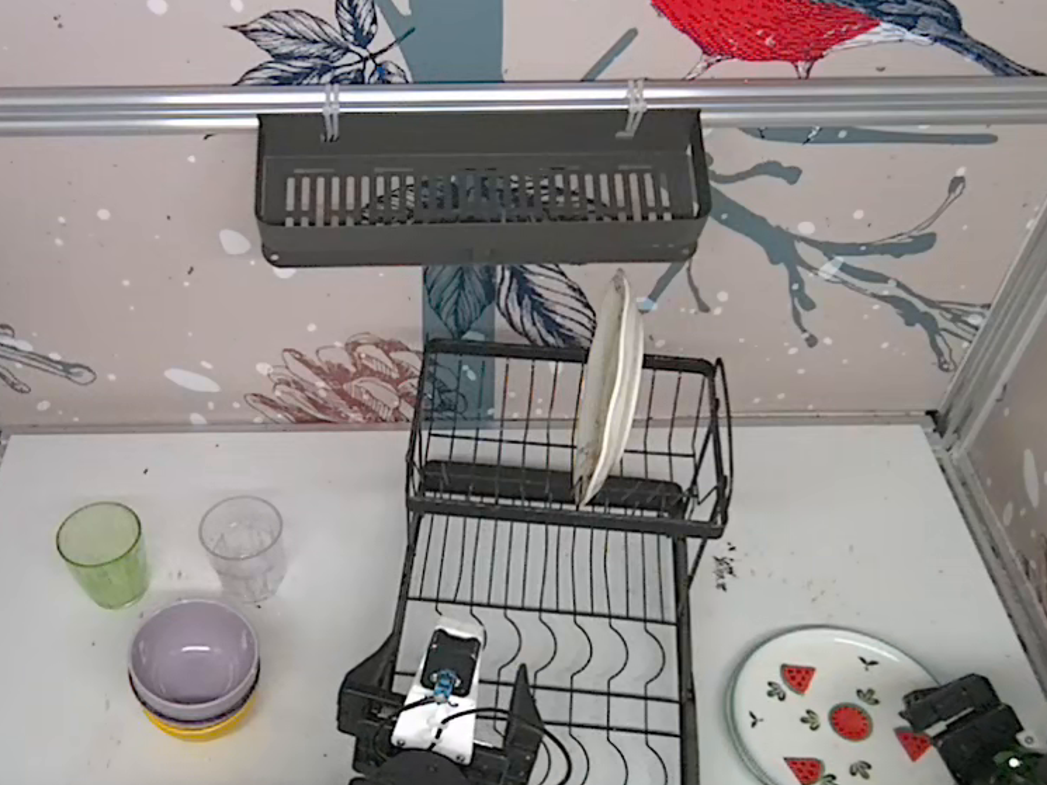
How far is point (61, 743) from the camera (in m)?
0.974
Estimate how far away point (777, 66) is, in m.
0.954
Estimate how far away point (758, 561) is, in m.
1.111
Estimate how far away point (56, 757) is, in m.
0.966
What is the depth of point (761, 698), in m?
0.976
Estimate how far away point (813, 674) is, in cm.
99.2
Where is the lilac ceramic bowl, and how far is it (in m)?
(197, 662), 0.952 m
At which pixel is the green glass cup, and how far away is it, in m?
(101, 542), 1.027 m
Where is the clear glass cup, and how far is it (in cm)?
(242, 534), 108.5 cm
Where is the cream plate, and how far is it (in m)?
(610, 405), 0.766 m
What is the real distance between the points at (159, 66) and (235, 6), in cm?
8.9
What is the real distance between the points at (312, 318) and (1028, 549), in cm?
84.3
